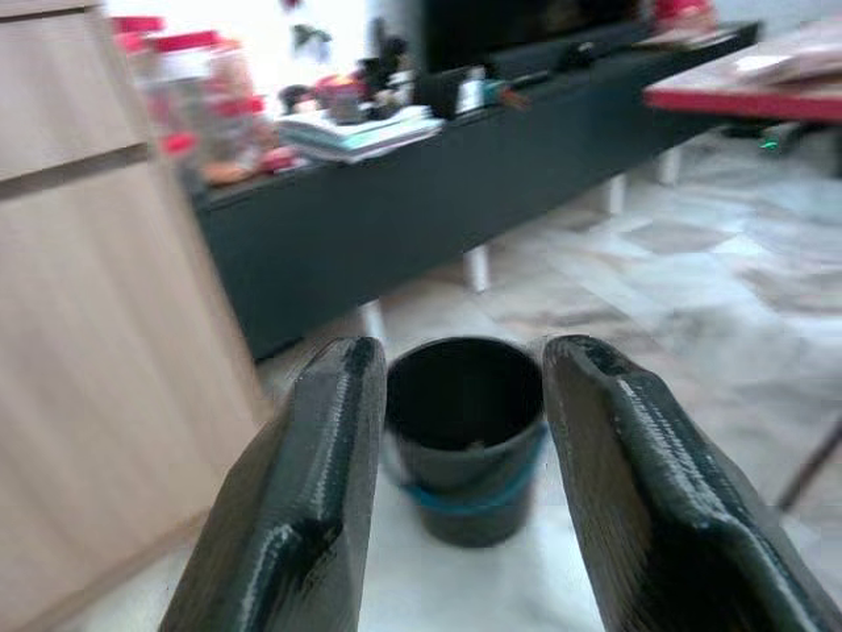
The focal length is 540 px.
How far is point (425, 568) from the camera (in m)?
0.90
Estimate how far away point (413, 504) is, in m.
1.00
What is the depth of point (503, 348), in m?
0.95
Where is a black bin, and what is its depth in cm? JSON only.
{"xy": [478, 474], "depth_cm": 80.3}
